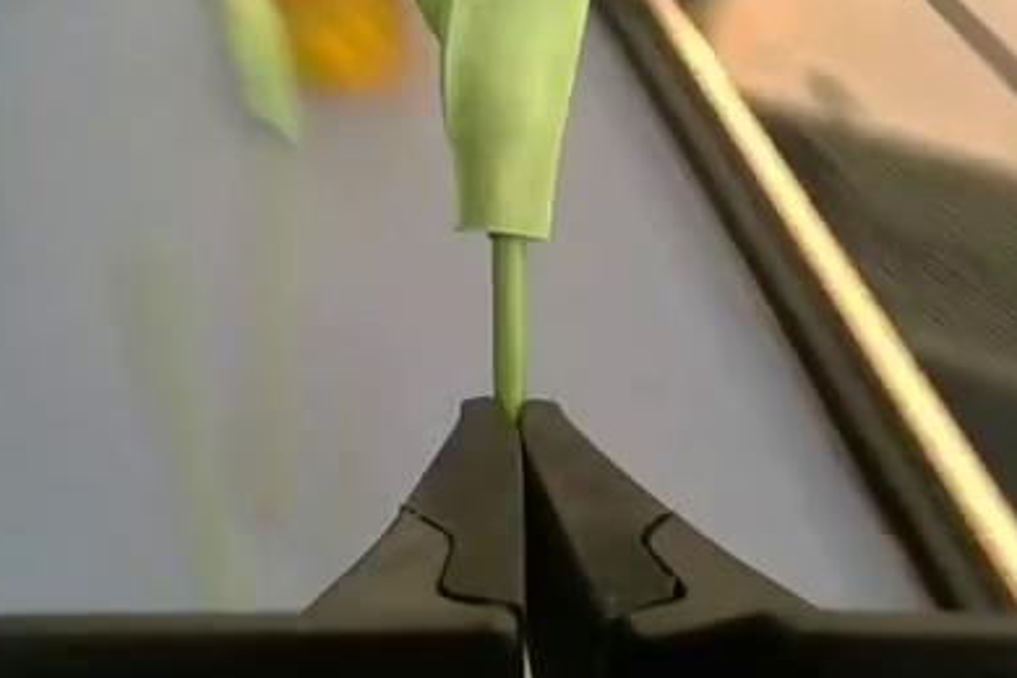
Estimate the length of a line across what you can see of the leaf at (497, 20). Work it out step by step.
Real size: about 1.7 cm
Opposite edges: (449, 11), (583, 36)
Size in the image = sqrt((583 - 449)^2 + (36 - 11)^2) = 136 px
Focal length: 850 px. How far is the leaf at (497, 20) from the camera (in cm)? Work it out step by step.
Distance from the camera = focal length * real size / size in the image = 850 * 1.7 / 136 = 10.6 cm
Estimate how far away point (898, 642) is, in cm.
3.5
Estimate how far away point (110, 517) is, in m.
0.31
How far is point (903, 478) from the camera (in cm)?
31.5
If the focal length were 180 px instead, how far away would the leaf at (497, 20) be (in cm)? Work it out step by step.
Distance from the camera = focal length * real size / size in the image = 180 * 1.7 / 136 = 2.2 cm
